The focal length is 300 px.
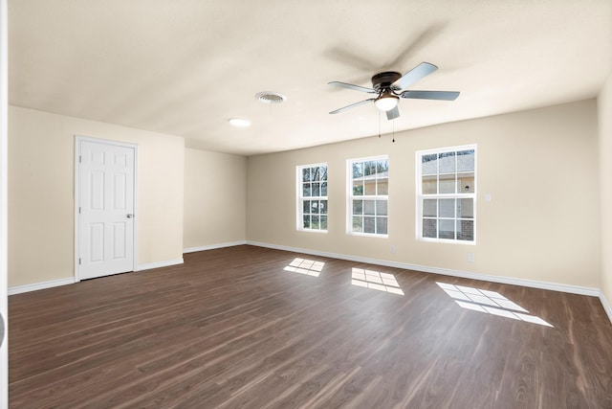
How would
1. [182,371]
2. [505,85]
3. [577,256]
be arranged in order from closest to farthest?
[182,371]
[505,85]
[577,256]

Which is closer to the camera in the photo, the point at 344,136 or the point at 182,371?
the point at 182,371

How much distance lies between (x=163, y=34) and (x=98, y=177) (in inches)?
133

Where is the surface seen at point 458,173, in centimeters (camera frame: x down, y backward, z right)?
(-49, -479, 247)

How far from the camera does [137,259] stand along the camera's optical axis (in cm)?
512

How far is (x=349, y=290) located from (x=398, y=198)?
84.2 inches

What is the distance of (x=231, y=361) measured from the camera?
223cm

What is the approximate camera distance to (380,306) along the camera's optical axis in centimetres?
337

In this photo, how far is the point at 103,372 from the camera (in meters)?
2.10

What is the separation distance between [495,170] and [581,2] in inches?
109

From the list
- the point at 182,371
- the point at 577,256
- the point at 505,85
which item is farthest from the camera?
the point at 577,256

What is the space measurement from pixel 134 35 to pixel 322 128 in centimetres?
316

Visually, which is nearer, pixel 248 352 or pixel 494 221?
pixel 248 352

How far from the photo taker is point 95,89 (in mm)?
3334

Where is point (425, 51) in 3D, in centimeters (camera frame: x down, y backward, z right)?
(-128, -248, 100)

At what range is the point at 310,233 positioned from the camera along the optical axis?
6.75m

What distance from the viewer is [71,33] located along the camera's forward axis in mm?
2260

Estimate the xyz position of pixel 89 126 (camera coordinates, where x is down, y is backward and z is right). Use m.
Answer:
(-1.19, -4.55, -3.32)

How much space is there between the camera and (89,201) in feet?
15.0

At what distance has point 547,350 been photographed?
7.88 ft

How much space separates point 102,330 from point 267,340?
158cm

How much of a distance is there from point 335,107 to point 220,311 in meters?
2.87

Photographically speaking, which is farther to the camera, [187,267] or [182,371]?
[187,267]
